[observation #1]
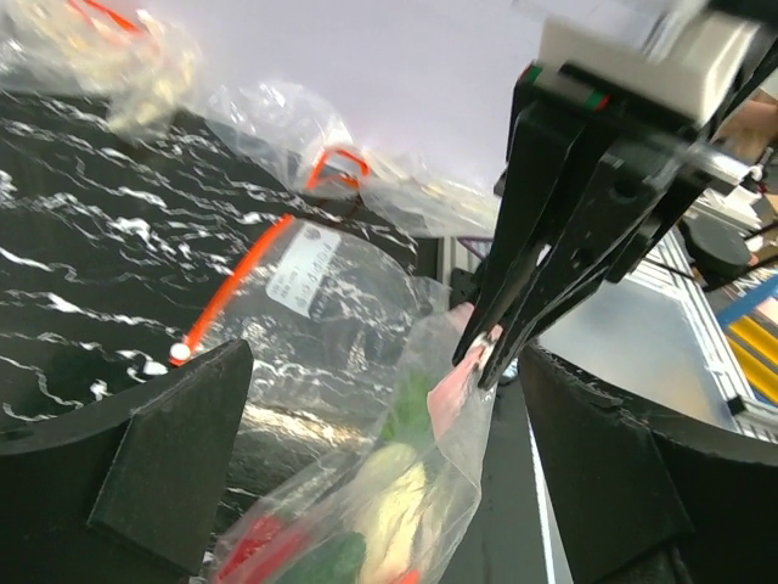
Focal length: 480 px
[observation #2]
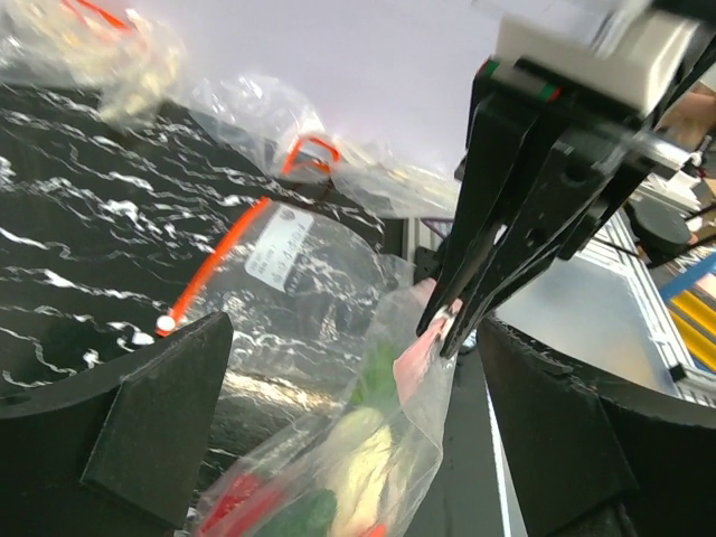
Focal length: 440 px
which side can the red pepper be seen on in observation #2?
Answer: left
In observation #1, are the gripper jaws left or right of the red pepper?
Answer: right
